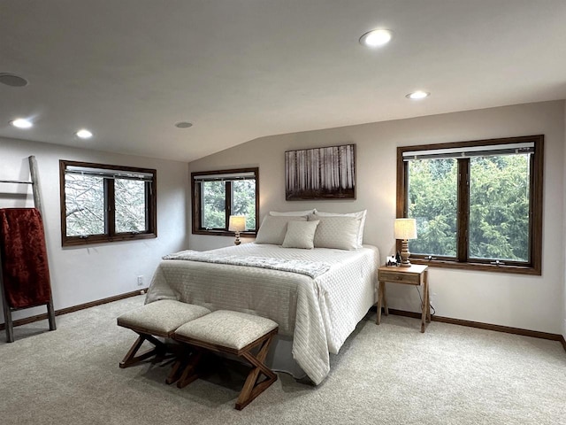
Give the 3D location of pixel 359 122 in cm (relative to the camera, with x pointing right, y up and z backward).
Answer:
(90, 105, -402)

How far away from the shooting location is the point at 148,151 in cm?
471

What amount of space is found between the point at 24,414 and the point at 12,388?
0.43 metres

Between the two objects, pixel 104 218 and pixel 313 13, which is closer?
pixel 313 13

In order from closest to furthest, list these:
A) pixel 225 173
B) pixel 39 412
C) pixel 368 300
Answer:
pixel 39 412 → pixel 368 300 → pixel 225 173

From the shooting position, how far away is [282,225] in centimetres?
420

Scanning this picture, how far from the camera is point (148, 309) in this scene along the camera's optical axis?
2.61 m

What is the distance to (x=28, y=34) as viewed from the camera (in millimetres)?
1879

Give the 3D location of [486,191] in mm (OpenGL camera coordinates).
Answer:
(2095, 214, -3516)

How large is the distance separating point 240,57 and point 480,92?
2086mm

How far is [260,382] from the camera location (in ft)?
8.00

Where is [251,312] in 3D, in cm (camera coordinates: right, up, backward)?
(-24, -75, -258)

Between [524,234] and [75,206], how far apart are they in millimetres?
5009

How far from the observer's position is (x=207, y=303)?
2805 mm

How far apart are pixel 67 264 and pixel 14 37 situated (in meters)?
2.86

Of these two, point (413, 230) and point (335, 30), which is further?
point (413, 230)

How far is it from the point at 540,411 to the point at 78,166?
4.87 m

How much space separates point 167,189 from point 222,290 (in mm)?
3030

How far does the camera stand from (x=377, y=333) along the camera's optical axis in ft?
11.0

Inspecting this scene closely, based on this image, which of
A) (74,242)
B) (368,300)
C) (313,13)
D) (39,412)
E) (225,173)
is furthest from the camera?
(225,173)

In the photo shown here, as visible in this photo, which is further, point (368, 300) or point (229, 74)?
point (368, 300)

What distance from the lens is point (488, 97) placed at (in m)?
3.08

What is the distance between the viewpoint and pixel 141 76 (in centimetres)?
252
